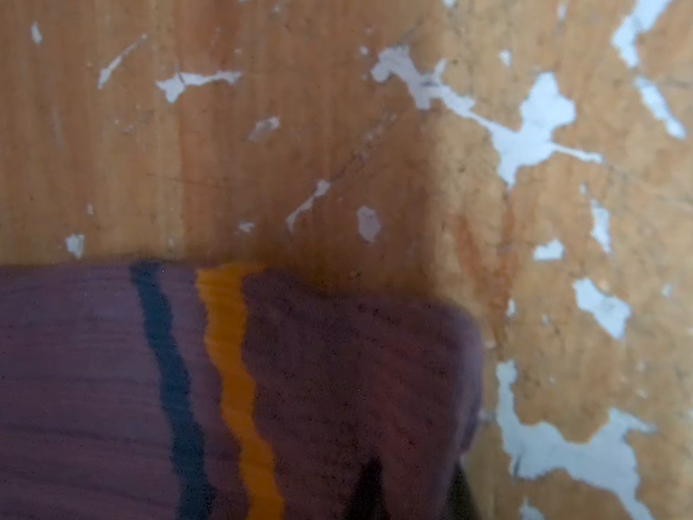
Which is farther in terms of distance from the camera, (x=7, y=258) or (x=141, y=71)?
(x=7, y=258)

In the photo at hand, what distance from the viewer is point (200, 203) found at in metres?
0.116

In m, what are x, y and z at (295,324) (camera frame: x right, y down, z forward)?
(-0.009, 0.012, 0.105)

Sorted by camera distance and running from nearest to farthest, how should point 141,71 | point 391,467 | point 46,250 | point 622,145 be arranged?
point 622,145, point 391,467, point 141,71, point 46,250

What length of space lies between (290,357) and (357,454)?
22 millimetres

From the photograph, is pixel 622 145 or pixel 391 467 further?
pixel 391 467

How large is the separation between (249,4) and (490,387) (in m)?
0.084

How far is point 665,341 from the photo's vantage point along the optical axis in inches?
2.96

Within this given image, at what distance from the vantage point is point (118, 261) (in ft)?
0.432

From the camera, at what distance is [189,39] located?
4.26 inches

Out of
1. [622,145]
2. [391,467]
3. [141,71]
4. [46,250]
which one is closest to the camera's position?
[622,145]

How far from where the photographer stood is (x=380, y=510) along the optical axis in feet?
0.277

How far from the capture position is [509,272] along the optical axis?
3.35 inches

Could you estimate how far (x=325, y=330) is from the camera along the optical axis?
0.102 m

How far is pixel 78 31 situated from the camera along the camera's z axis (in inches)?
4.87

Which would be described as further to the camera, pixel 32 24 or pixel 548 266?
pixel 32 24

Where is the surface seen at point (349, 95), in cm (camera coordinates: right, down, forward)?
(0.1, -3.0, 9.3)

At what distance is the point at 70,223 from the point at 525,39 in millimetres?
120

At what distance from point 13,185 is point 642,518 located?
0.541 ft

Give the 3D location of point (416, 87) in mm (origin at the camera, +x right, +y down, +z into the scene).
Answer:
(13, -29, 86)

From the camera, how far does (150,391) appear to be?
131 mm
